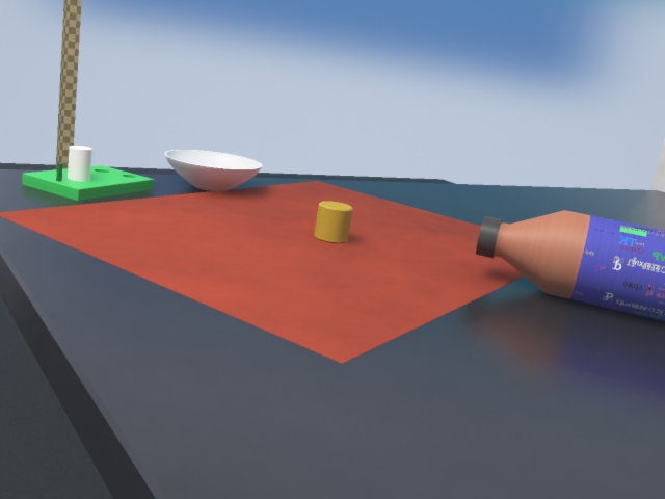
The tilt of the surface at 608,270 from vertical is 3 deg.
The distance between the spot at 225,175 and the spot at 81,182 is 5.1 inches.
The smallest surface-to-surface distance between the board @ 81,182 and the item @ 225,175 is 1.0 inches.
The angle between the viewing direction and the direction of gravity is 75 deg.
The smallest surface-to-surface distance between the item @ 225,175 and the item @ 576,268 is 9.5 inches.
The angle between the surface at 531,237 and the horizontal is 64 deg.
